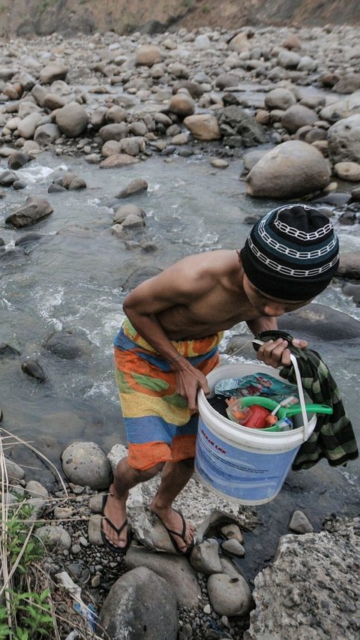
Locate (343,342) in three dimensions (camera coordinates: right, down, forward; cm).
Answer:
(141, 19, 455)

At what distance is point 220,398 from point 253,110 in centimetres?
1029

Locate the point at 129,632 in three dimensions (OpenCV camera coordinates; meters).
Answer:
(-0.20, 1.23, 2.07)

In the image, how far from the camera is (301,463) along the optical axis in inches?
85.1

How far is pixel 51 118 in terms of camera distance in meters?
10.5

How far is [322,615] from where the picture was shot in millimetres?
2035

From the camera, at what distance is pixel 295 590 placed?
217 cm

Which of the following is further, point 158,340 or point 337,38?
point 337,38

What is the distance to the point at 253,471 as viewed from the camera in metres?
1.94

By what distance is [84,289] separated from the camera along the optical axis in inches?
214

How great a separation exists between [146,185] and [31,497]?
5876 millimetres

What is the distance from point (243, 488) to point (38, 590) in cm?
86

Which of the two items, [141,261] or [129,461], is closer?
[129,461]

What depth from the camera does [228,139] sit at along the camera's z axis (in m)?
9.49

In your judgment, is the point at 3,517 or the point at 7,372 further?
the point at 7,372

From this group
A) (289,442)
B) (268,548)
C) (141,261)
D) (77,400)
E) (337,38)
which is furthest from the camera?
(337,38)

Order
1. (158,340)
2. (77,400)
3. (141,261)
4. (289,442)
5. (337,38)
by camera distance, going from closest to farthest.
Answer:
(289,442)
(158,340)
(77,400)
(141,261)
(337,38)

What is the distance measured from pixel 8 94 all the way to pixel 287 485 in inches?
519

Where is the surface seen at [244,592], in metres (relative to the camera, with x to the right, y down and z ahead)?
(0.29, 1.25, 2.42)

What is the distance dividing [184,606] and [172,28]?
27829 mm

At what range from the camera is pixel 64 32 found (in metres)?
28.8

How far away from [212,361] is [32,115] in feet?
31.7

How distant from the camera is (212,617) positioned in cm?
236
